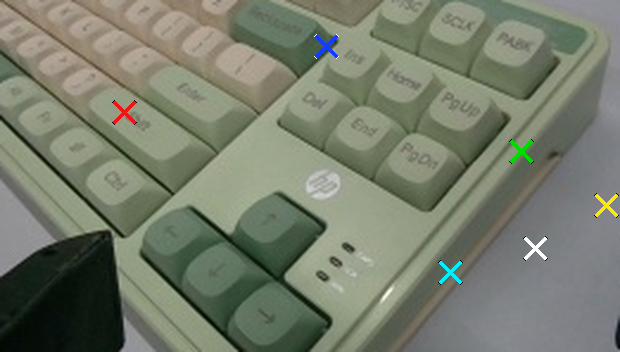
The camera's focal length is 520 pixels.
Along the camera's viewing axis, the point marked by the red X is 0.17 m out.
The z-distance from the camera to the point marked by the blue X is 0.18 m.
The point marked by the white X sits 0.15 m from the camera.
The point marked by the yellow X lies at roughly 0.15 m from the camera.
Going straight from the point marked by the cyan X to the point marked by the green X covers 0.04 m.
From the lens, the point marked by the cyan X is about 0.14 m away.
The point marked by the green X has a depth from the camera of 0.14 m.
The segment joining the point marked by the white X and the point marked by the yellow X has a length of 0.03 m.
